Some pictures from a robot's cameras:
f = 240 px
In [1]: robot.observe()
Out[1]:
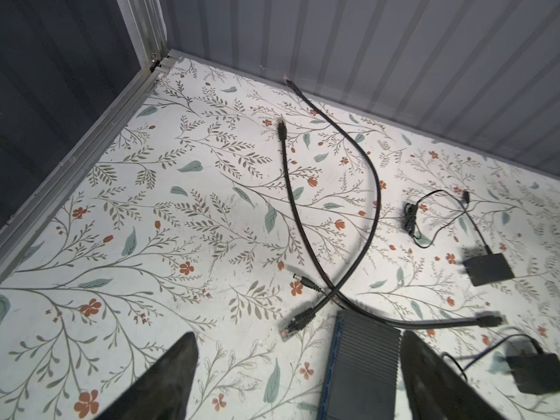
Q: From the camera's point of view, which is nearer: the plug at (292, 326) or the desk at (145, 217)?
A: The plug
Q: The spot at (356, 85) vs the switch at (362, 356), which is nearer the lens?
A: The switch at (362, 356)
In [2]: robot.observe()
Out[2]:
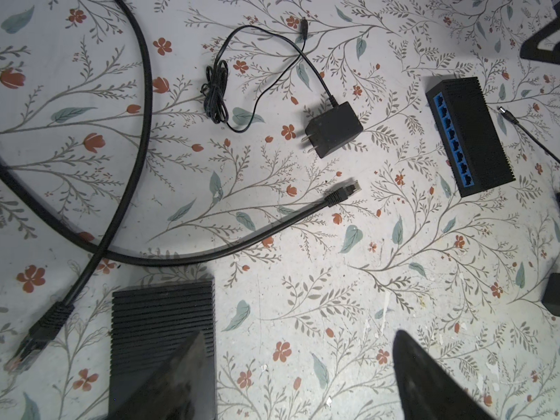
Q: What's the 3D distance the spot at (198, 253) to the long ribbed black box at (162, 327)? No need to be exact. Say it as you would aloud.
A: Two inches
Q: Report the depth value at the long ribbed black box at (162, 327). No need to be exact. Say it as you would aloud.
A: Seven inches
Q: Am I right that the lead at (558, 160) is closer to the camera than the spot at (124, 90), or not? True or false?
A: False
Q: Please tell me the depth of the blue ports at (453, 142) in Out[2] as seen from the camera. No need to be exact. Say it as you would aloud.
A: Eleven inches
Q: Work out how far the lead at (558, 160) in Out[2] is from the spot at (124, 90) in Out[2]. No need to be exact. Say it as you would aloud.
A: Twenty-four inches
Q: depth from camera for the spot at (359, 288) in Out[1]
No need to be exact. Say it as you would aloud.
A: Eleven inches
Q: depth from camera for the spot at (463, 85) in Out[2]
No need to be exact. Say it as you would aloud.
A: Eleven inches
